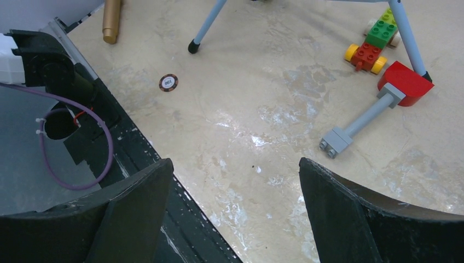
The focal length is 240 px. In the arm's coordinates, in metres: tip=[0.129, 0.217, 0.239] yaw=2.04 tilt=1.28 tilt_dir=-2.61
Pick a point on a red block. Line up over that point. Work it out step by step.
Red block: pixel (413, 85)
Where the gripper would land: (265, 219)
Offset right in the image ~ 0.230 m
Offset up in the image ~ 0.174 m
Image right, in the arm's axes = (cos(yaw), sin(yaw)) = (cos(2.04), sin(2.04)) = (-0.452, 0.892)
Image up, in the arm's axes = (-sin(yaw), cos(yaw)) = (-0.892, -0.452)
Move = offset right * image right + offset up * image up = 0.230 * (-0.452, 0.892) + 0.174 * (-0.892, -0.452) = (-0.259, 0.127) m
New position = tip + move = (0.129, 0.217) + (-0.259, 0.127) = (-0.130, 0.344) m
Length of the move = sqrt((-0.259)**2 + 0.127**2) = 0.288 m
Lined up before the move (within 0.02 m)? 0.288 >= 0.02, so no
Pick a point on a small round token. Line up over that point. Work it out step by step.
Small round token: pixel (169, 80)
Where the gripper would land: (265, 219)
Offset right in the image ~ -0.172 m
Offset up in the image ~ 0.261 m
Image right, in the arm's axes = (cos(yaw), sin(yaw)) = (cos(2.04), sin(2.04)) = (-0.452, 0.892)
Image up, in the arm's axes = (-sin(yaw), cos(yaw)) = (-0.892, -0.452)
Move = offset right * image right + offset up * image up = -0.172 * (-0.452, 0.892) + 0.261 * (-0.892, -0.452) = (-0.155, -0.271) m
New position = tip + move = (0.129, 0.217) + (-0.155, -0.271) = (-0.026, -0.054) m
Length of the move = sqrt((-0.155)**2 + (-0.271)**2) = 0.312 m
Lined up before the move (within 0.02 m)? 0.312 >= 0.02, so no
